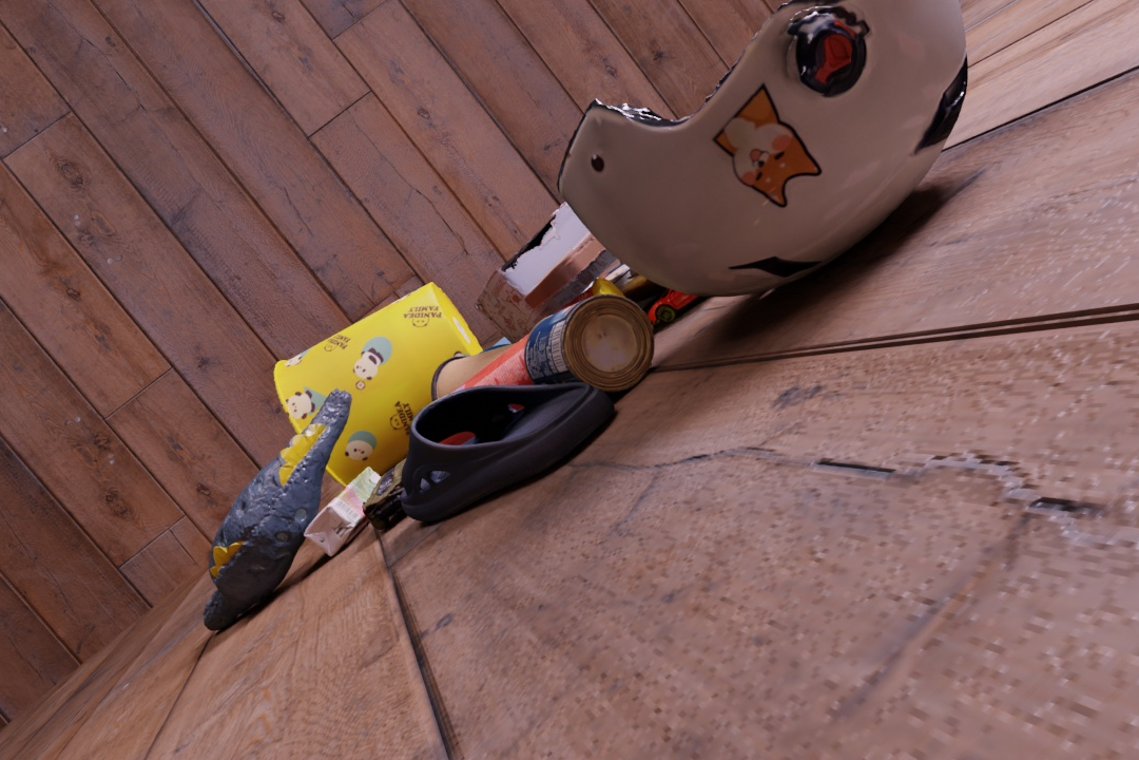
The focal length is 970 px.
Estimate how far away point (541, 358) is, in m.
0.859
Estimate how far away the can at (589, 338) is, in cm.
76.9
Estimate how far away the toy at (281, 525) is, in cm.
110.8
